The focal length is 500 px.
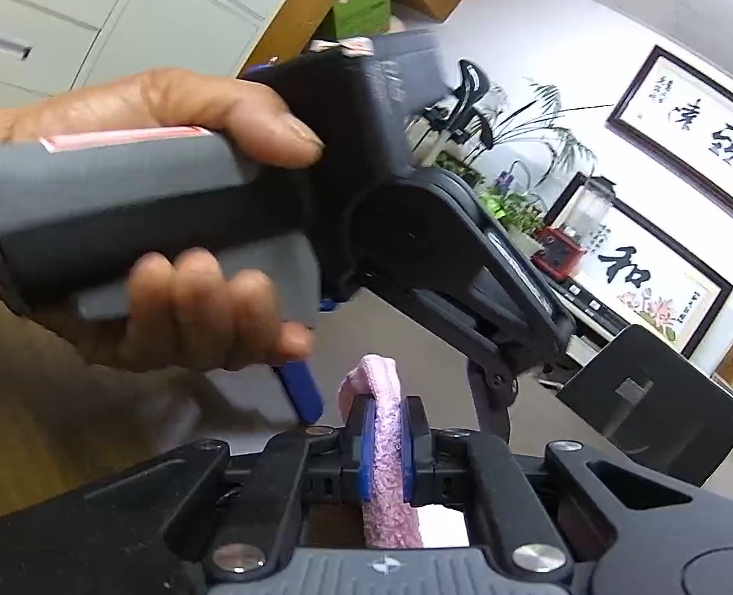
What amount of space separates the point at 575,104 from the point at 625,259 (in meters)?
0.734

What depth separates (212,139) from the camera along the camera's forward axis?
142mm

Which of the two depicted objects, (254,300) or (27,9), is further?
(27,9)

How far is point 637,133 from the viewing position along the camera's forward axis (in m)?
1.897

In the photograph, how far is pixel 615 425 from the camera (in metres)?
1.108

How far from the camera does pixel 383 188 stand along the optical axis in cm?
16.6

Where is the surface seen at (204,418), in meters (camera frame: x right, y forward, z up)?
(-0.077, 0.229, -0.057)

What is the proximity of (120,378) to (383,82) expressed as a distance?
17.1cm

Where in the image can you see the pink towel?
[384, 426]

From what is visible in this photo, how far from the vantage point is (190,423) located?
0.219 metres

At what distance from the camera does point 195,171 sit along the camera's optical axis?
137 mm

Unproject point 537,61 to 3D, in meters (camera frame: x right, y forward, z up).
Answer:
(0.789, 2.107, 1.108)

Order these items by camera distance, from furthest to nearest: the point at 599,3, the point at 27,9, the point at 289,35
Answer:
the point at 599,3, the point at 289,35, the point at 27,9

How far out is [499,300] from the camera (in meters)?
0.173

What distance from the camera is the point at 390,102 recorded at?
0.536 ft

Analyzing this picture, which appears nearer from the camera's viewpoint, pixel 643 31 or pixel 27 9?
pixel 27 9

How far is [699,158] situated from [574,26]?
85.7 centimetres

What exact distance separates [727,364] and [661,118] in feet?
3.568
